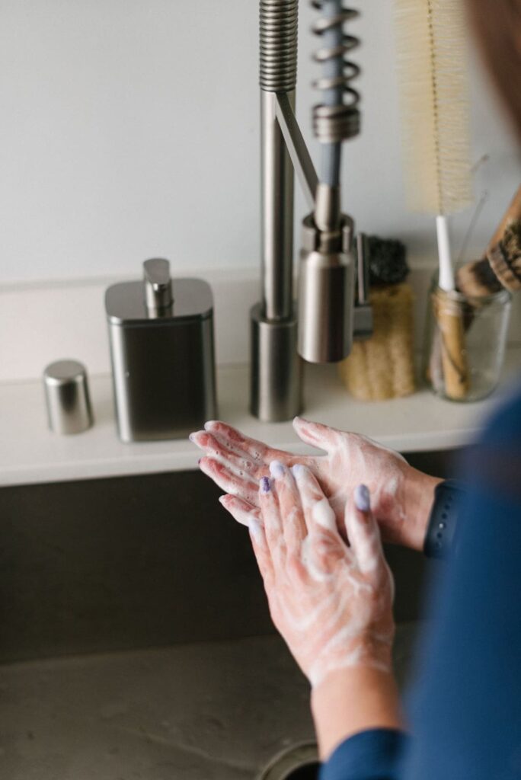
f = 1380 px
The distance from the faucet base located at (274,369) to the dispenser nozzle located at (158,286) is 13.2 cm.
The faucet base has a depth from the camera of 116.7 cm.
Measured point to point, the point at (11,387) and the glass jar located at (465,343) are 40.4 cm apart.
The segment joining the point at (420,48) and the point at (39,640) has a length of 60.9 cm.
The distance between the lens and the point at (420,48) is 109.7 cm.
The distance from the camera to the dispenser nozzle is 110.1 cm.
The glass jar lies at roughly 119.1 cm from the camera.
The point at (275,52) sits 99.0 cm from the camera.
